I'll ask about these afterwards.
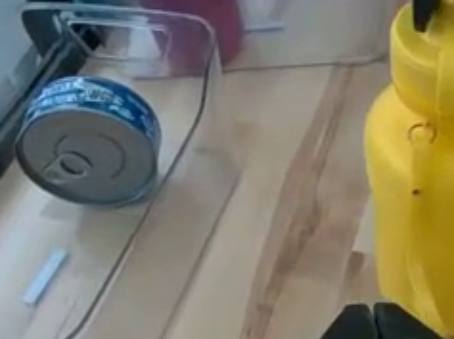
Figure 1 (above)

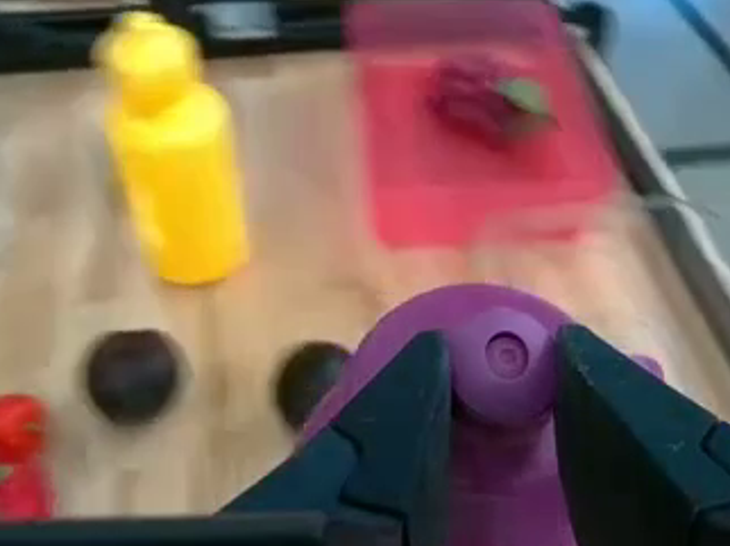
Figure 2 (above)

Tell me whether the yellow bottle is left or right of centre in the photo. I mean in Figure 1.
right
